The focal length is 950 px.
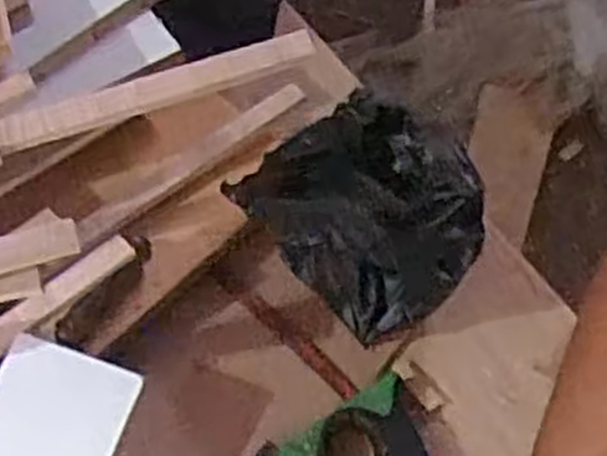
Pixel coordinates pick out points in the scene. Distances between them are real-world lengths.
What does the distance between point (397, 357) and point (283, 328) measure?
0.284ft

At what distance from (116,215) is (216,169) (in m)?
0.086

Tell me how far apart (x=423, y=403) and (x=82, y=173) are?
1.003ft

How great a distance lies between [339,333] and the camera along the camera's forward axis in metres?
0.693

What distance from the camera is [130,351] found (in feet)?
2.202

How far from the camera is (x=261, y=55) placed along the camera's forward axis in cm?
57.5

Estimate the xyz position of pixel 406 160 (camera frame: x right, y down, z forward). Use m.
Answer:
(0.072, -0.047, 0.661)

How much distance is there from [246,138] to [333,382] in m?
0.198

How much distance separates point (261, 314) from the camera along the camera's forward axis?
70.3cm

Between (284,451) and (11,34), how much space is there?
34.4 centimetres

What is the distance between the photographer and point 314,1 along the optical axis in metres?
0.915

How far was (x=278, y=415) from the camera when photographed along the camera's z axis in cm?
66.1

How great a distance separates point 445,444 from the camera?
653 millimetres

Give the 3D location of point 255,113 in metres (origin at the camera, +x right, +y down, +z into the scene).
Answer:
(-0.037, -0.088, 0.733)

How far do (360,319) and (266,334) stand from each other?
0.232ft

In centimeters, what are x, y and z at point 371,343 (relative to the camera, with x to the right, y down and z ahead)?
(4.9, 8.4, 68.5)

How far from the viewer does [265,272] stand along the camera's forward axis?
0.715m

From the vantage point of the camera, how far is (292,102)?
0.737 meters
